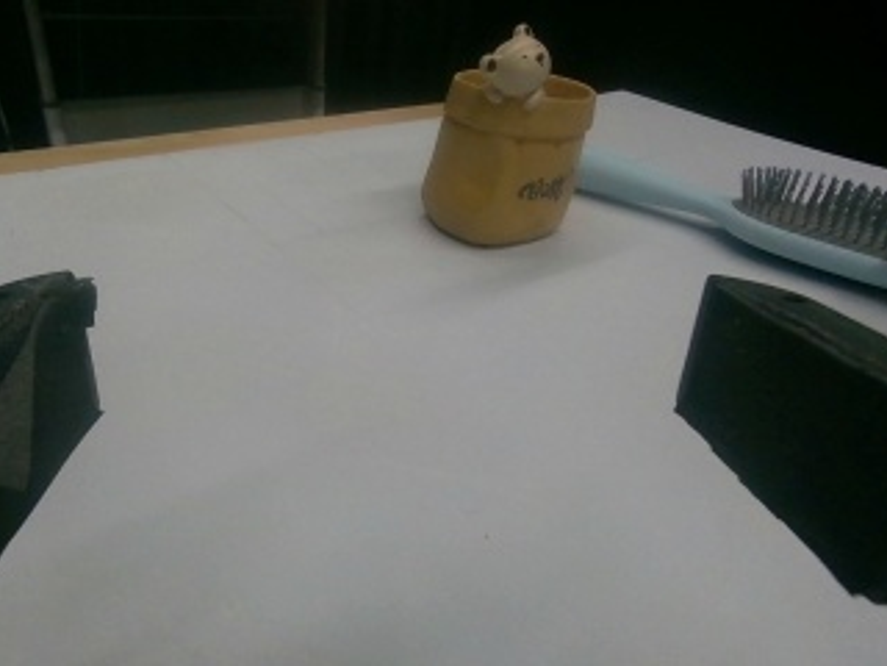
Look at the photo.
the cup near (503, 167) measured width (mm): 75
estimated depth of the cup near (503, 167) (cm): 30.0
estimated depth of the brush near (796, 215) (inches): 13.3
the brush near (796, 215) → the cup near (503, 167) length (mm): 181
